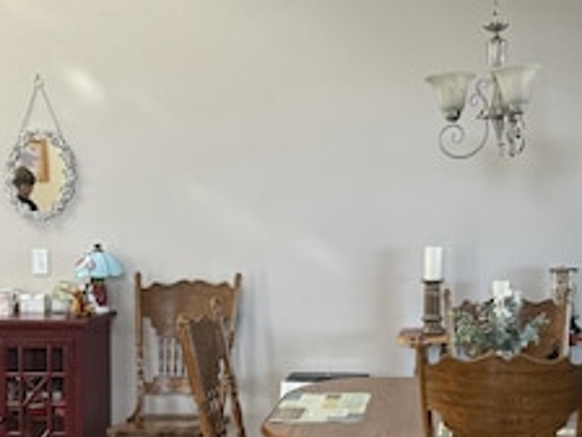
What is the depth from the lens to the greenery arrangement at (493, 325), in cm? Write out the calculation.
Edges: (453, 326), (546, 322)
Actual span across the view ~ 28.8 cm
Apparent span = sqrt((546 - 453)**2 + (326 - 322)**2) = 93 px
Focal length ~ 1260 px
Distance from the camera = focal length * actual span / apparent span = 1260 * 28.8 / 93 = 390.2 cm
